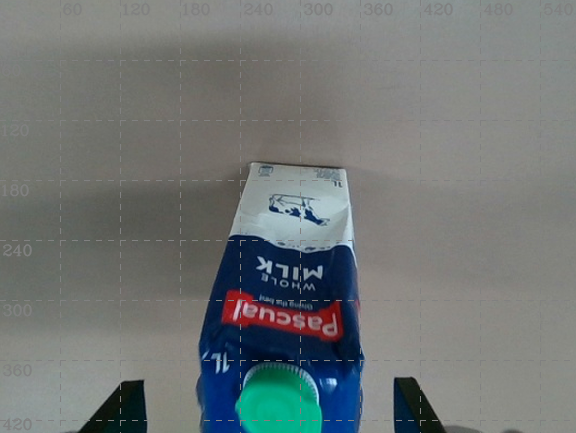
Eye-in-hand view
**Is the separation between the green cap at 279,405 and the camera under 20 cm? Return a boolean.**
true

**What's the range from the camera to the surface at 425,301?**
The surface at 425,301 sits about 38.1 cm away.

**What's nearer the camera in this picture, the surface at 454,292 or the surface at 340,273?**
The surface at 340,273 is nearer.

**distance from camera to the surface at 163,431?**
It's about 47.1 cm away.

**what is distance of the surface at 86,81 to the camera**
30.5 cm or so.

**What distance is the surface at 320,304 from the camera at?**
Maybe 19.1 cm.

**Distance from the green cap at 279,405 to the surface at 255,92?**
Somewhere around 21.8 cm.

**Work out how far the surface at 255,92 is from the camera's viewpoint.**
I'd say 30.5 cm.

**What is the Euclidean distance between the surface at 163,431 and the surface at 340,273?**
~37.8 cm

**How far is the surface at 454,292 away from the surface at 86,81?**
They're about 34.5 cm apart.

